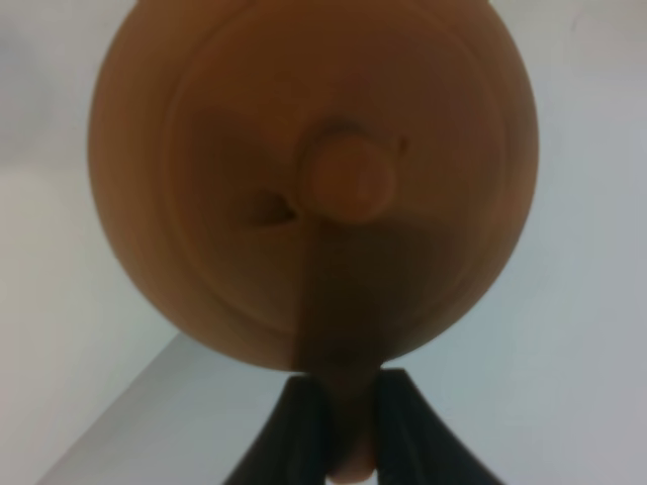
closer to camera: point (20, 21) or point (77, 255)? point (20, 21)
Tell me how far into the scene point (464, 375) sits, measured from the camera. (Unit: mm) 437 mm
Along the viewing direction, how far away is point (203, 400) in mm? 423 mm
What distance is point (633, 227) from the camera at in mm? 421 mm
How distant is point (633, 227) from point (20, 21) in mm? 385 mm
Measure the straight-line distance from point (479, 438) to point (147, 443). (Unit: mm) 237 mm
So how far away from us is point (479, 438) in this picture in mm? 451 mm
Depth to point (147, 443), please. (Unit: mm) 435 mm
